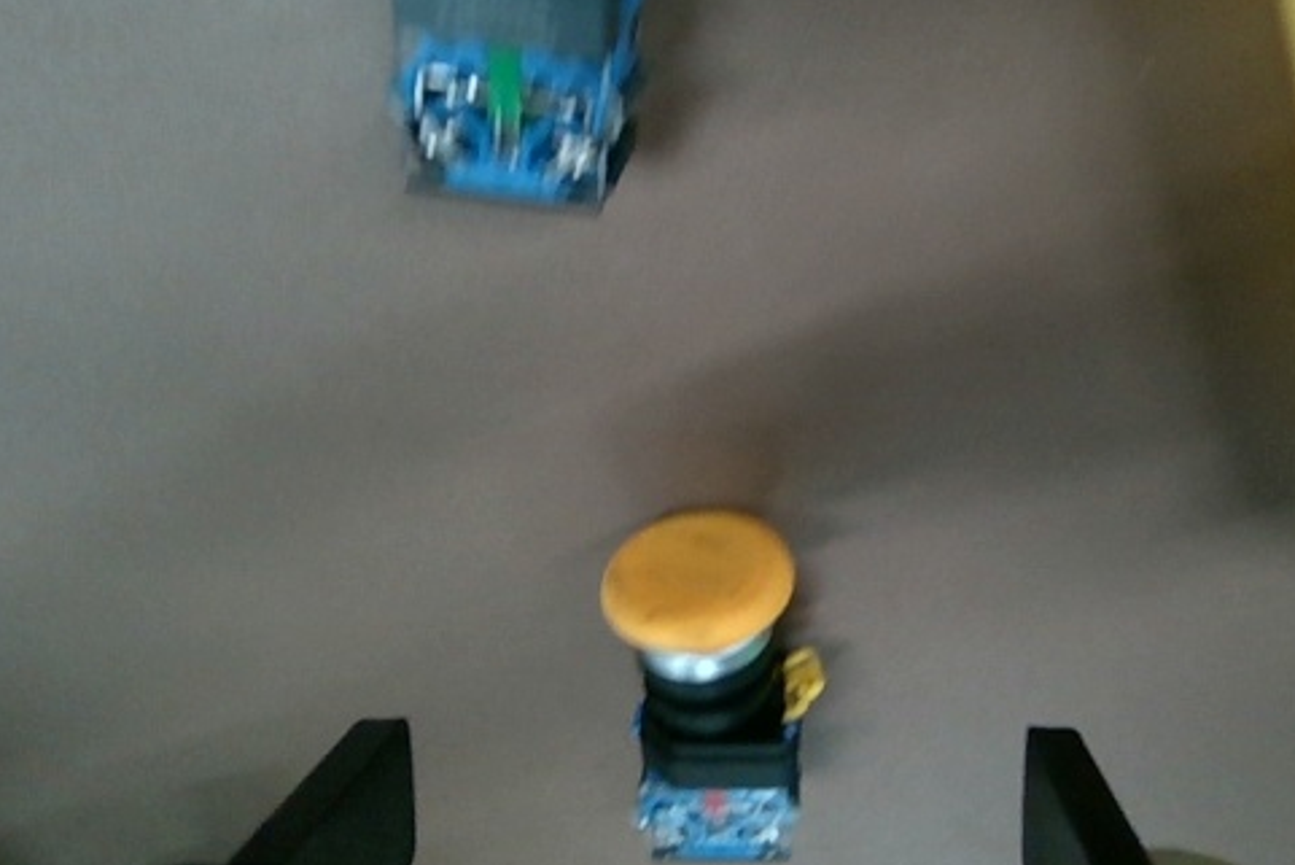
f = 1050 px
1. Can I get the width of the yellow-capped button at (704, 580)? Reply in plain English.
The width across the yellow-capped button at (704, 580) works out to 3.7 centimeters.
